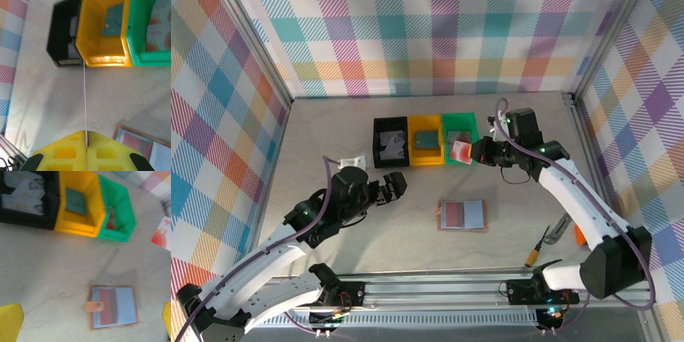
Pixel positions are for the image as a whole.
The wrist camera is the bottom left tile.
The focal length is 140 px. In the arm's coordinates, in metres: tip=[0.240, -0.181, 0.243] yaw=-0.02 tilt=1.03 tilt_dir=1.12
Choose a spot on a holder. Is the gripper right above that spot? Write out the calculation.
Holder: at (113, 306)
Spot straight below the gripper: (23, 318)
Offset right in the image ≈ 0.209 m
Offset up in the image ≈ 0.031 m
Image right, in the arm's axes = (cos(yaw), sin(yaw)) = (cos(-0.02), sin(-0.02)) = (1.000, -0.020)
Image up, in the arm's axes = (-sin(yaw), cos(yaw)) = (0.020, 1.000)
Move = offset right * image right + offset up * image up = 0.209 * (1.000, -0.020) + 0.031 * (0.020, 1.000) = (0.210, 0.027) m
Target = tip + move = (0.240, -0.181) + (0.210, 0.027) = (0.450, -0.154) m
Length of the move = sqrt(0.210^2 + 0.027^2) = 0.212 m
Lined up (within 0.02 m)? 0.212 >= 0.02, so no
